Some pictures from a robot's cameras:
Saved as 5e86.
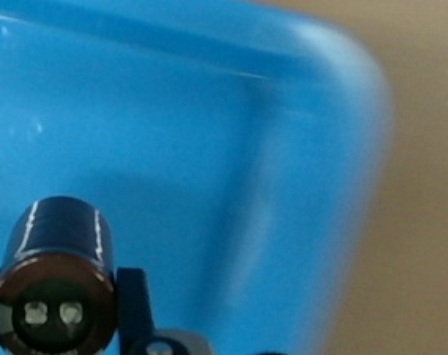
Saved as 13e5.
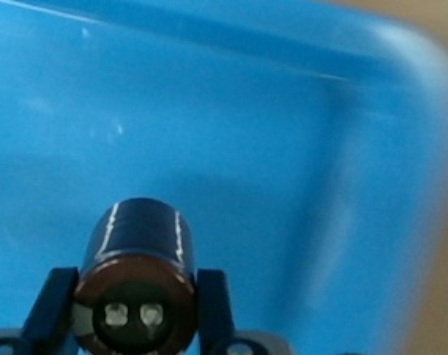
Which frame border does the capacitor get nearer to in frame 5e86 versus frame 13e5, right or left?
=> left
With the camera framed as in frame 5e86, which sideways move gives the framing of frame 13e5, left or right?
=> left
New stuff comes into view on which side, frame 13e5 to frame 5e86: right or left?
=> right
